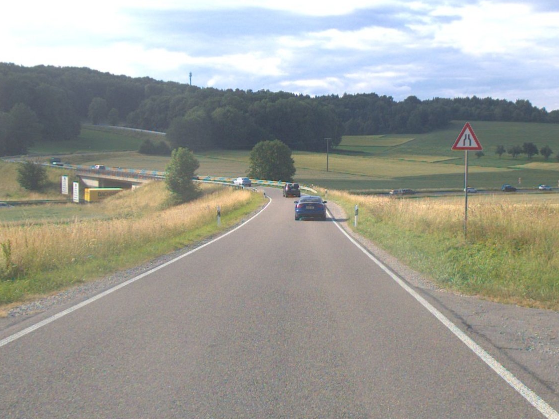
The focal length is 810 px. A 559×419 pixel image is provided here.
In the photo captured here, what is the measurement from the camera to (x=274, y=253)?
22.0 metres

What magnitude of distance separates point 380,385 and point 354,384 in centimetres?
22

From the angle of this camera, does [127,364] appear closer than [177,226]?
Yes

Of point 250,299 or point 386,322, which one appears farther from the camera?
point 250,299

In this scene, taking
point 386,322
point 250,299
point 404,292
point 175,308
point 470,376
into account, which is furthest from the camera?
point 404,292

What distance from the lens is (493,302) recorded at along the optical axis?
11.9 m

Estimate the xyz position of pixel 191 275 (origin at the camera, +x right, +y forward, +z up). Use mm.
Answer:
(-1724, 15928, -1233)

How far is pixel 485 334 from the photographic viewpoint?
9.01 metres

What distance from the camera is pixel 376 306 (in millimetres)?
11249

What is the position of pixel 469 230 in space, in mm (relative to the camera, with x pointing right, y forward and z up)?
(5064, 21248, -549)

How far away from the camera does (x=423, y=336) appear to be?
887 cm

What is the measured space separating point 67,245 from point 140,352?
11315 millimetres

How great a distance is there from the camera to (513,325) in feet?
32.1

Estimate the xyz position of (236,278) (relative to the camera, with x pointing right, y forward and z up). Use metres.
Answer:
(-0.81, 15.32, -1.24)

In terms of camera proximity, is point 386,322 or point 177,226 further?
point 177,226

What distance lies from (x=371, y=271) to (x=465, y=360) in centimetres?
914

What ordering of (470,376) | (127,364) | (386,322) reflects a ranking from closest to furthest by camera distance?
(470,376) → (127,364) → (386,322)

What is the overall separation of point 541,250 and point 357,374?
9.60 meters

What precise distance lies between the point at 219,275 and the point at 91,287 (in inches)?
106

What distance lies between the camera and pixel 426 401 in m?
6.07

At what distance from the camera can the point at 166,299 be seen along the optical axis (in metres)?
12.2

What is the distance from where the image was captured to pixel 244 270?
17082 mm

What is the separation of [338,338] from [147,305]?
144 inches
